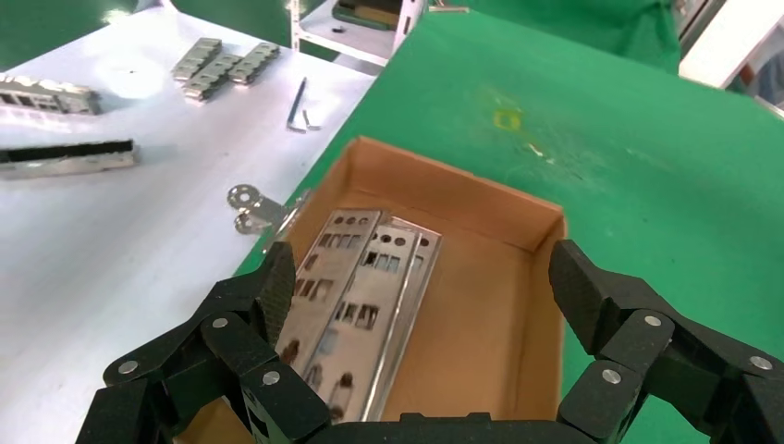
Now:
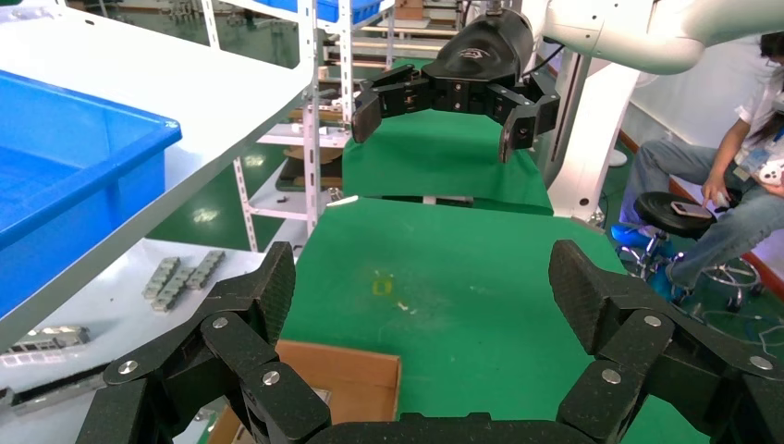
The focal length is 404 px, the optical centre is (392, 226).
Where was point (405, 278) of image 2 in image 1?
[539, 117]
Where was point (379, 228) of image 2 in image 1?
[501, 48]
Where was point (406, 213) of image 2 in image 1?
[536, 40]
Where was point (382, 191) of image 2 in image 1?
hidden
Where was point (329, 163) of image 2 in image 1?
out of view
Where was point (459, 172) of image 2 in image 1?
[578, 27]
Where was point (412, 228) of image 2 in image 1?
[546, 59]
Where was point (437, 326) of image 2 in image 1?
[586, 186]
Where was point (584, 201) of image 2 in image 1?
hidden
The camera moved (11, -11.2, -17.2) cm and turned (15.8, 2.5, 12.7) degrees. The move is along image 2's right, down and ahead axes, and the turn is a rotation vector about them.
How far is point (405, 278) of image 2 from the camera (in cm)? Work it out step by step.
Same point in image 1: (539, 117)
Lens distortion: small
Corrected for the turn = (539, 117) rotated by (-15.8, -2.5, -12.7) degrees = (500, 205)
Disparity in x = 500 - 405 = 95 px
Pixels from centre = 500 - 392 = 108 px
Depth = (focal length · move right - pixels from centre · move ahead) / disparity = (404 · 11 - 108 · (-17.2)) / 95 = (4444 - (-1857.6)) / 95 = 6301.6 / 95 = 66.3 cm
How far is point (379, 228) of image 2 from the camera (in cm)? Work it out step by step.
Same point in image 1: (501, 48)
Lens distortion: small
Corrected for the turn = (501, 48) rotated by (-15.8, -2.5, -12.7) degrees = (448, 154)
Disparity in y = 154 - 228 = -74 px
Pixels from centre = 154 - 226 = -72 px
Depth = (focal length · move down - pixels from centre · move ahead) / disparity = (404 · (-11.2) - (-72) · (-17.2)) / (-74) = (-4524.8 - 1238.4) / (-74) = -5763.2 / (-74) = 77.9 cm
